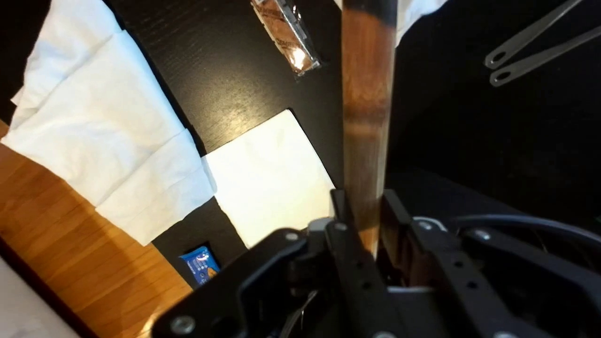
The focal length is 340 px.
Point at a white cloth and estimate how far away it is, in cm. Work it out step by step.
Position in the image: (107, 126)
Opposite edges: (34, 46), (167, 229)
Size in the image = sqrt((167 - 34)^2 + (229 - 46)^2) = 226 px
Real size ≈ 29.0 cm
Depth = focal length * real size / size in the image = 340 * 29.0 / 226 = 43.6 cm
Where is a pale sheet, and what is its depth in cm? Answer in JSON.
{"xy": [274, 180], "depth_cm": 49.8}
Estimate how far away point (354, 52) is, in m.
0.124
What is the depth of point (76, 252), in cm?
152.6
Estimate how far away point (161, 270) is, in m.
1.518
